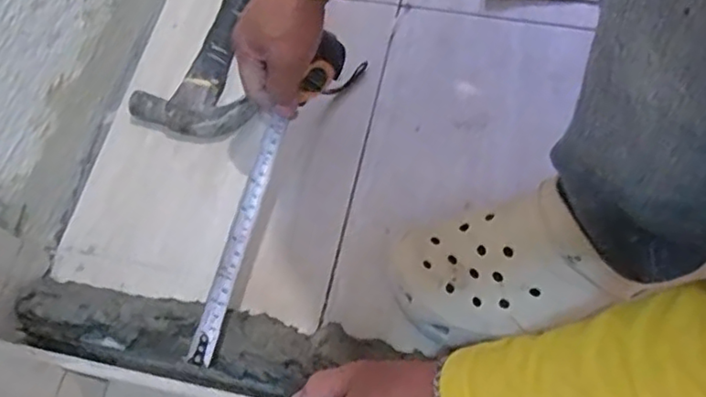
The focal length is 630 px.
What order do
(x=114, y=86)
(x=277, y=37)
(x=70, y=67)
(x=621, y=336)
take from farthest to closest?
(x=114, y=86) > (x=70, y=67) > (x=277, y=37) > (x=621, y=336)

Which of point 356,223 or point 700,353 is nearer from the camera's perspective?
point 700,353

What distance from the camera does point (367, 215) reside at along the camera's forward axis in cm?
58.3

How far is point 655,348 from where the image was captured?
1.048 feet

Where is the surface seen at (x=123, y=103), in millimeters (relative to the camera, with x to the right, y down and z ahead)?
(-239, -99, 652)

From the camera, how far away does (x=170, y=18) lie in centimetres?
68.9

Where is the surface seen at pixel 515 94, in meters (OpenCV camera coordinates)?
(0.159, -0.102, 0.614)

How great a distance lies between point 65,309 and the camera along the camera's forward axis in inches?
20.16

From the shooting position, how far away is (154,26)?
0.68 meters

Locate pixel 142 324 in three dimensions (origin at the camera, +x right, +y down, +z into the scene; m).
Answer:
(-0.167, 0.100, 0.497)

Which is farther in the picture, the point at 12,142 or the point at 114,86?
the point at 114,86

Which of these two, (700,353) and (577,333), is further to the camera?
(577,333)

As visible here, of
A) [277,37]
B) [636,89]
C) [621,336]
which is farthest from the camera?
[277,37]

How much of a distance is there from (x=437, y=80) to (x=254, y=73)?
209mm

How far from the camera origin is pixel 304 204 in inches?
23.02

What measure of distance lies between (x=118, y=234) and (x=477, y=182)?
13.43 inches

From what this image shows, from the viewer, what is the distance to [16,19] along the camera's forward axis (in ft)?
1.61

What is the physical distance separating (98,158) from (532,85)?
0.44 metres

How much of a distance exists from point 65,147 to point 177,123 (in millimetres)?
104

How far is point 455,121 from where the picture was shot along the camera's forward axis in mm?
612

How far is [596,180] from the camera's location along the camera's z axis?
0.31m

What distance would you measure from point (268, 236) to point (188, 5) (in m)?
0.30

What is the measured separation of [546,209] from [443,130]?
6.27 inches
